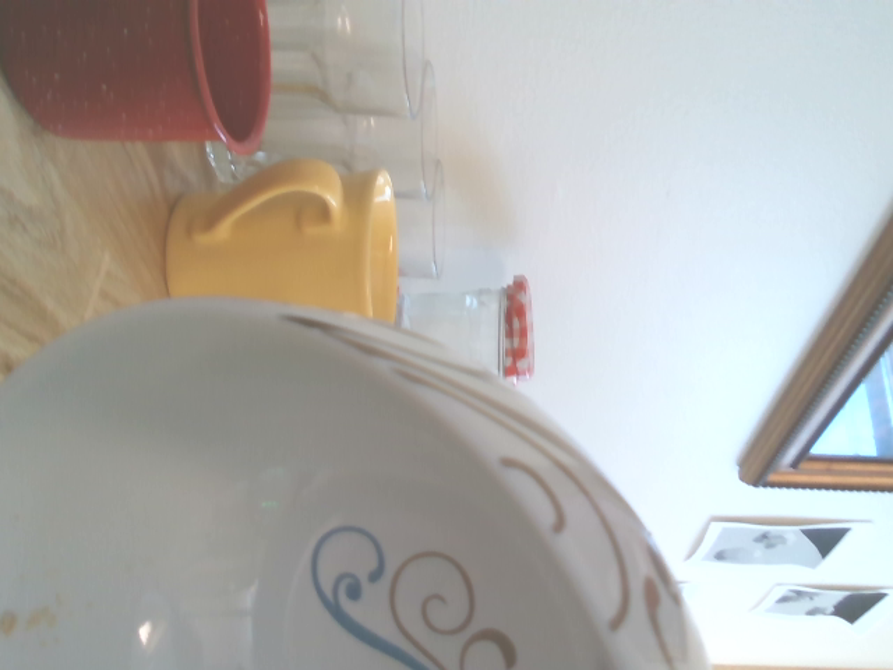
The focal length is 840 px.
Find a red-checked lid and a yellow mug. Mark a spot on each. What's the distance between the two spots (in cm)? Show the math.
Red-checked lid: at (516, 331), depth ≈ 63.8 cm
Yellow mug: at (281, 250), depth ≈ 43.6 cm
Difference across the image ≈ 14.4 cm
Depth difference = 63.8 - 43.6 = 20.2 cm
Distance = sqrt(difference across the image^2 + depth difference^2) = sqrt(14.4^2 + 20.2^2) = 24.8 cm
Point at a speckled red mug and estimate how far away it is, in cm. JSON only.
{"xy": [119, 71], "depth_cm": 30.6}
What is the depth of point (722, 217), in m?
0.665
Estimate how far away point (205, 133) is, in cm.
32.8
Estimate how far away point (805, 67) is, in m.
0.583
